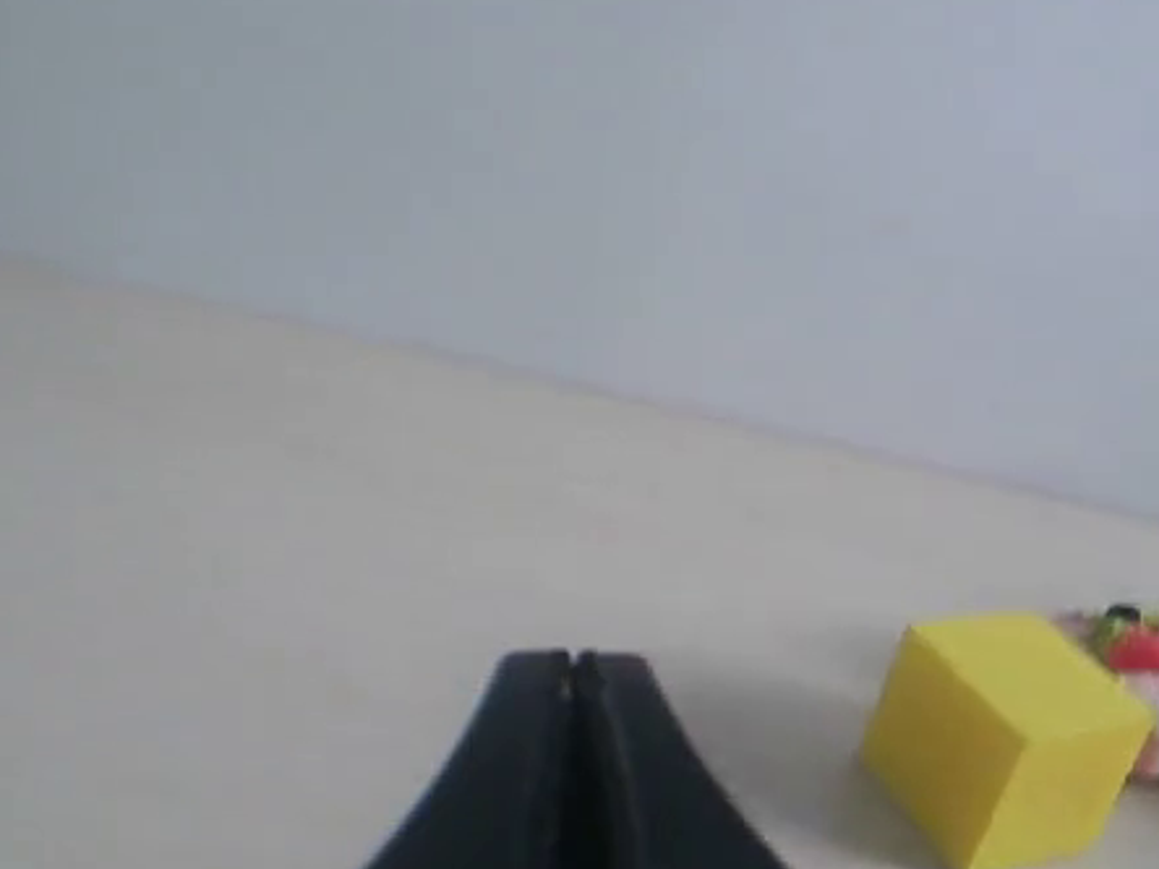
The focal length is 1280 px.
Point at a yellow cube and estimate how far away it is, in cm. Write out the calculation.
Pixel: (1003, 737)
Edges: (898, 649), (1100, 834)
Size in the image = √((1100 - 898)² + (834 - 649)²) = 274 px
Physical size ≈ 9.3 cm
Depth = focal length × physical size / size in the image = 1280 × 9.3 / 274 = 43.4 cm
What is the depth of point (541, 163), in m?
0.643
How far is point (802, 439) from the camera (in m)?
0.702
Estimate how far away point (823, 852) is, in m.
0.419
